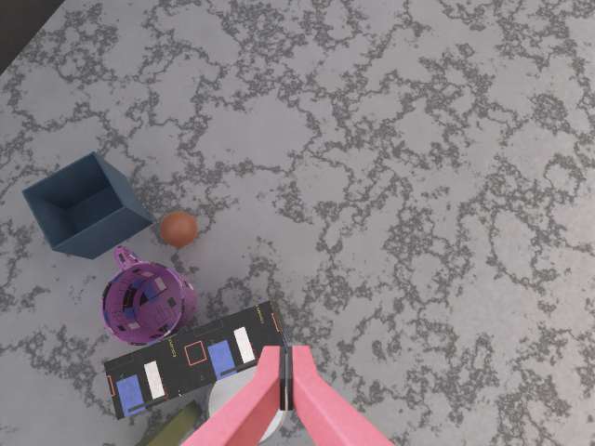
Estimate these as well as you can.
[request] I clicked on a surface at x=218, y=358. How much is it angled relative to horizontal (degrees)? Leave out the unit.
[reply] 0
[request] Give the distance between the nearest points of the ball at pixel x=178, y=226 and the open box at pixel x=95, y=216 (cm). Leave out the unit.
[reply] 2.0
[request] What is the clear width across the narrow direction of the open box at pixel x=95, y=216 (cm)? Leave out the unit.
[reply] 7.0
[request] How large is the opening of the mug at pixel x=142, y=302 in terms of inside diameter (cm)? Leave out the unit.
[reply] 7.6
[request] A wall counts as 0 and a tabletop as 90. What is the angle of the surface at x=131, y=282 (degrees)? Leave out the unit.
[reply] 5
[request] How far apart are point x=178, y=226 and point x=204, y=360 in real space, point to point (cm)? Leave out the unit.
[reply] 19.6
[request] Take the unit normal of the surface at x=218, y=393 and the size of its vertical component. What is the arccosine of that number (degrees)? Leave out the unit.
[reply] 0
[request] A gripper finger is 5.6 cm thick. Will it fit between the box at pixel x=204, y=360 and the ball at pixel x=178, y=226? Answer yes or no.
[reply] yes
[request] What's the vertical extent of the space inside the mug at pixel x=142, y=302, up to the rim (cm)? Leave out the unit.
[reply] 7.4
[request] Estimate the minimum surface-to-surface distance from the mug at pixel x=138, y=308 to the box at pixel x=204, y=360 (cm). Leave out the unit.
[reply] 0.4
